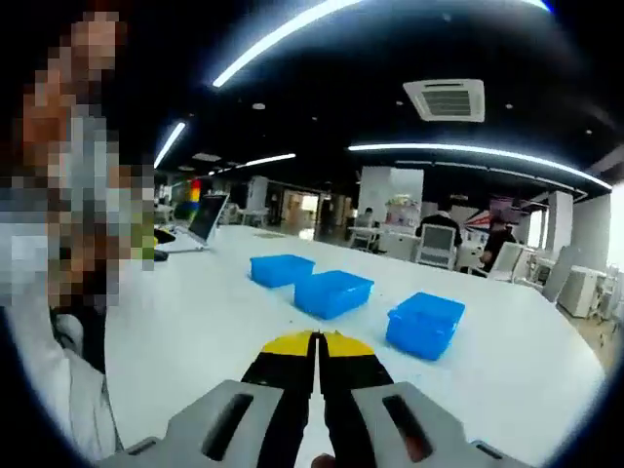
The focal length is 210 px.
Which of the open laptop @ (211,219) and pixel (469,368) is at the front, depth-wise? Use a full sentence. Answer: In the comparison between the open laptop @ (211,219) and pixel (469,368), the closer to the camera is pixel (469,368).
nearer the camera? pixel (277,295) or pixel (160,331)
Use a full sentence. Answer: The nearer to the camera, of pixel (277,295) and pixel (160,331), is pixel (160,331).
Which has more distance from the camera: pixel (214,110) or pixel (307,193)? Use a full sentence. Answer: For pixel (307,193) versus pixel (214,110), the deeper object is pixel (307,193).
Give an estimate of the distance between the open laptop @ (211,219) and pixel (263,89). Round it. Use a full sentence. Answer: Measured in 3D, the distance from the open laptop @ (211,219) to pixel (263,89) is 250 centimeters.
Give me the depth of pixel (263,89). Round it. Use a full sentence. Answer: The camera is separated from pixel (263,89) by 233 centimeters.
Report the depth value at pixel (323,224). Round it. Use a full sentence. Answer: Pixel (323,224) has a depth from the camera of 484 centimeters.
